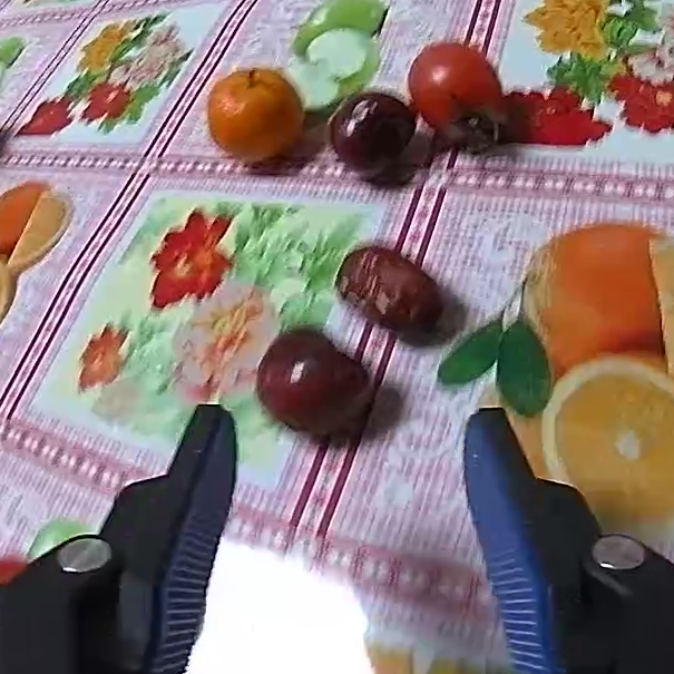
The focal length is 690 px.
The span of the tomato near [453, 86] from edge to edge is 4 centimetres.
